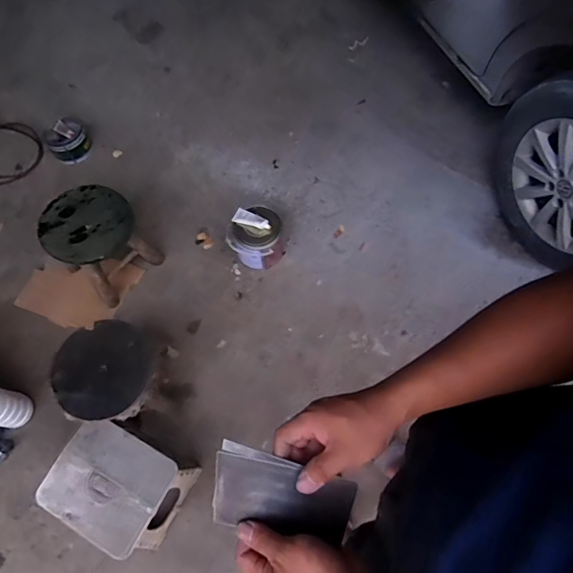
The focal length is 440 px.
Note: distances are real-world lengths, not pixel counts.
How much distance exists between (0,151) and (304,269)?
1.376 m

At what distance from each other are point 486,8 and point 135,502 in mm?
1668

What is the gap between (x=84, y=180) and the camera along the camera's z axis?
174.2 cm

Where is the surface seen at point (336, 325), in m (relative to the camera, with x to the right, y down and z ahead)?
(0.165, 0.129, 1.444)

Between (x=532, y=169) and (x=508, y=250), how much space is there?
0.950 feet

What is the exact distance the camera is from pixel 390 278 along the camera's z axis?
1.501m

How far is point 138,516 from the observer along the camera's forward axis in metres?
1.016

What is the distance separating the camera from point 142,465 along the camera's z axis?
105.7cm

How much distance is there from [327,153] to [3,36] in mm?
1598

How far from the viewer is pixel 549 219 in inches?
56.25

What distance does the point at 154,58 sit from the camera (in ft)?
6.596

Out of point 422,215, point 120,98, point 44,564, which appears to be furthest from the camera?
point 120,98

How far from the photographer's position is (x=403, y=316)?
145.1 centimetres

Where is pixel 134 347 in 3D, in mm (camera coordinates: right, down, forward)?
(-396, 159, 1132)

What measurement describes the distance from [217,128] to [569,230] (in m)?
1.315

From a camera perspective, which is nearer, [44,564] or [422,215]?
[44,564]

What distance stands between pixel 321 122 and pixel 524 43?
87.9 cm

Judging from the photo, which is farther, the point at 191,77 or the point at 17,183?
the point at 191,77

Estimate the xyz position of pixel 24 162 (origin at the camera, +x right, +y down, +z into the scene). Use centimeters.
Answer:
(-106.2, -50.1, 176.6)

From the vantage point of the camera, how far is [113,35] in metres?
2.013

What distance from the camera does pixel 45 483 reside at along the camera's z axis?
3.426 ft

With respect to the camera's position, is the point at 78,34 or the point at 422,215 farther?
the point at 78,34

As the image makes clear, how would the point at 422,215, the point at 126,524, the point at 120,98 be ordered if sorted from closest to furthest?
the point at 126,524, the point at 422,215, the point at 120,98
